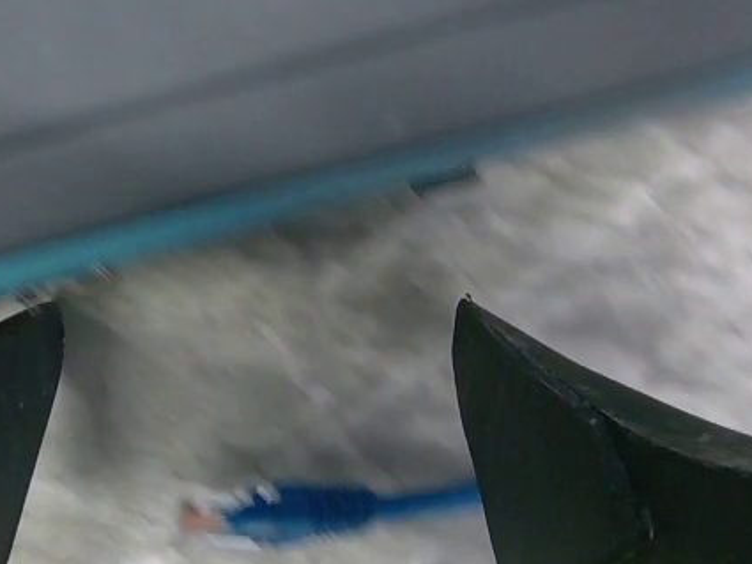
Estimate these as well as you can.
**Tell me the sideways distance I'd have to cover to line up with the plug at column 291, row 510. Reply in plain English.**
The arm's lateral step to align the jaws with the plug at column 291, row 510 is 9mm right.

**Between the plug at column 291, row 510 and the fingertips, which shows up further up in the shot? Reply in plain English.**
In the shot, the fingertips appear further up.

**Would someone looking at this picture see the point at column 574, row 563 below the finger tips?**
Yes.

